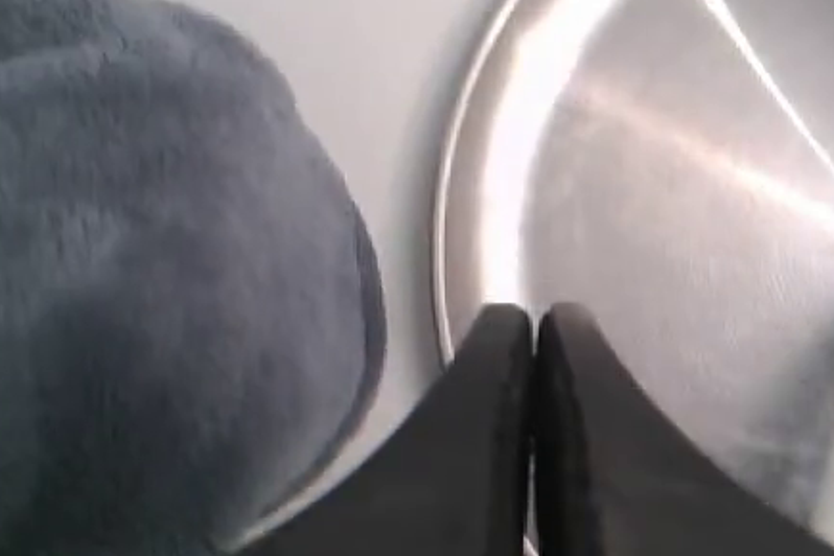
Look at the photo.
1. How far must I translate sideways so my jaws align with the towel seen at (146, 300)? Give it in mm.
Left by 76 mm.
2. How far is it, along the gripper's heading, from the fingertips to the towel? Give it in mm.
About 69 mm.
